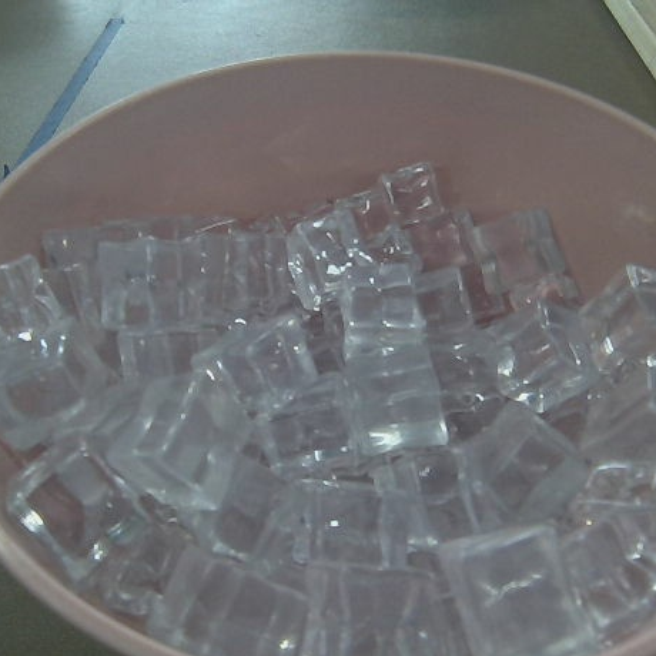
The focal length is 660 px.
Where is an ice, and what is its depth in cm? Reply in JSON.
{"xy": [223, 613], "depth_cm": 13.4}
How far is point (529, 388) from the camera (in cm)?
19.0
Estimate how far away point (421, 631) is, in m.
0.13
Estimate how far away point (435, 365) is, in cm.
20.4
